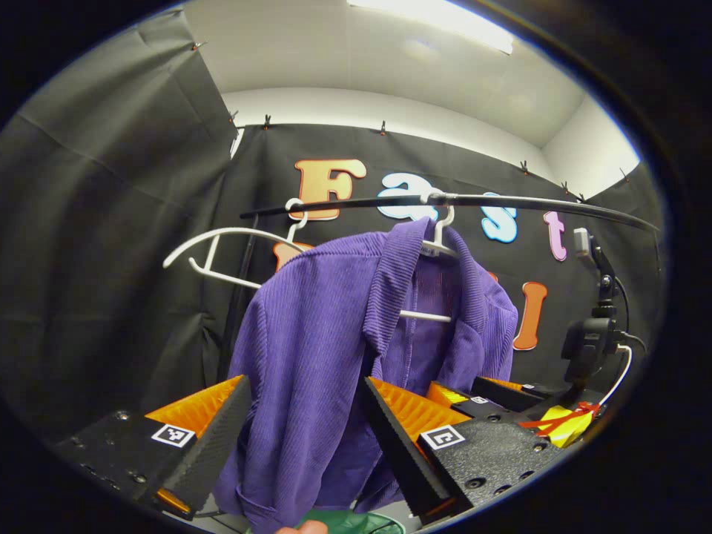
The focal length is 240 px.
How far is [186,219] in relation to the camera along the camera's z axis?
2.042 feet

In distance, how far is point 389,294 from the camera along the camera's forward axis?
0.223m

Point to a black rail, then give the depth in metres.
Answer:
(503, 200), 0.273 metres

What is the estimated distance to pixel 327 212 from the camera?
812 mm

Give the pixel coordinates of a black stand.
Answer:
(589,341)

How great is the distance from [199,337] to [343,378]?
0.662 m

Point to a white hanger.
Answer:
(438,245)

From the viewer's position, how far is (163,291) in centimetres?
51.3

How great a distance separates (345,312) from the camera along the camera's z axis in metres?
0.211

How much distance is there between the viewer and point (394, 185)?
0.826 meters

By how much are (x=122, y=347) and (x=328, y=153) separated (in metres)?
1.024

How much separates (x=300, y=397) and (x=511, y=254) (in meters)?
0.984

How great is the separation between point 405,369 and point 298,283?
0.585ft

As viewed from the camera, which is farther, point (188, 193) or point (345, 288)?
point (188, 193)

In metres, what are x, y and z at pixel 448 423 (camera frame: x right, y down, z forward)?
(0.049, 0.081, 0.082)

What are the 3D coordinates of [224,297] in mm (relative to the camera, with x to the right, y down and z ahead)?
(-424, 115, 680)

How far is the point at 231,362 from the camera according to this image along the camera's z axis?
0.626 ft

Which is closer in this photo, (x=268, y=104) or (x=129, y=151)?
(x=129, y=151)

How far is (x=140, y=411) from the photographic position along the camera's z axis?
0.309 m

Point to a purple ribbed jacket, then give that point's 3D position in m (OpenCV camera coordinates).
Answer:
(318, 334), at (-0.032, 0.067, 0.200)

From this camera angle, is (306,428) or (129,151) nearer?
(306,428)
